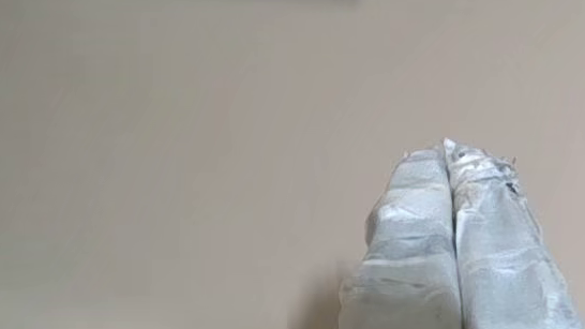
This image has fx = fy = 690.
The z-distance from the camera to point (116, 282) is 270 mm.
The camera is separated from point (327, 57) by 281 mm.
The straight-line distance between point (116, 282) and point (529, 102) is 171 mm.
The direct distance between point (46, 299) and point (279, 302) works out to 95 mm.
